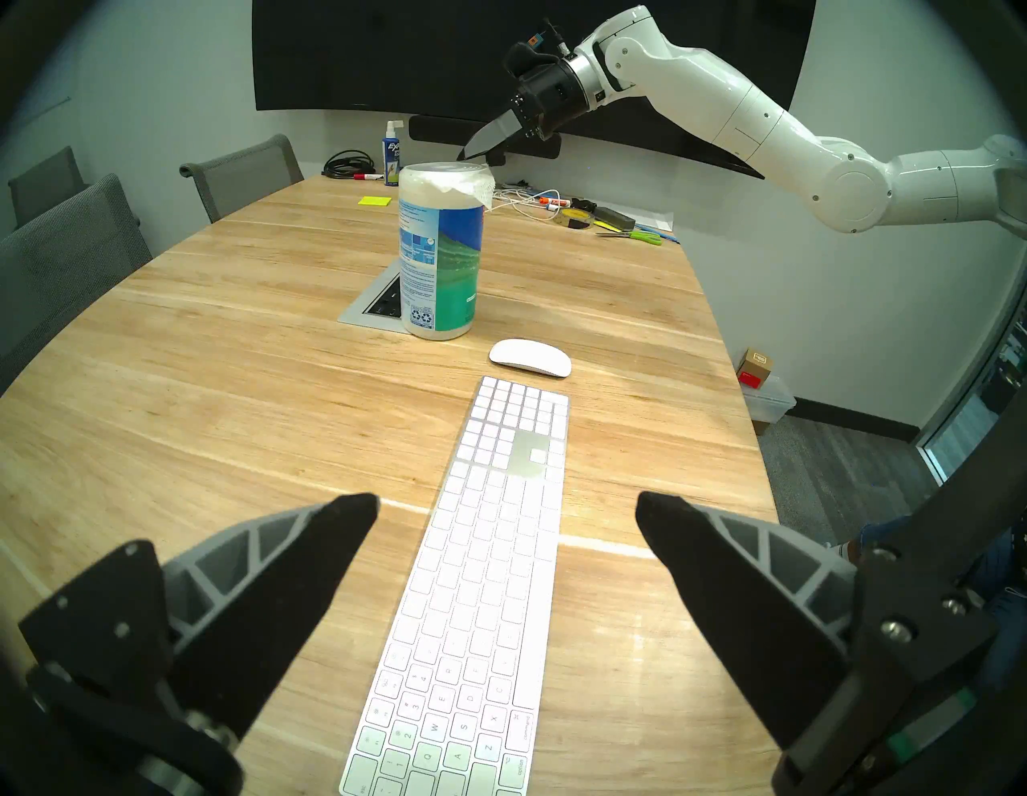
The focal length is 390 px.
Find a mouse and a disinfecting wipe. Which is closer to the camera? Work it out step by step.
Mouse: pixel (529, 355), depth ≈ 53.0 cm
Disinfecting wipe: pixel (443, 197), depth ≈ 42.3 cm
Depths: 42.3 < 53.0
Closer: disinfecting wipe
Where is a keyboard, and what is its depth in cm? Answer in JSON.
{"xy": [451, 709], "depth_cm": 23.4}
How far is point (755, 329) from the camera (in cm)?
152.1
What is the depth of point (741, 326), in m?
1.520
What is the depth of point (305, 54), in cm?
98.8
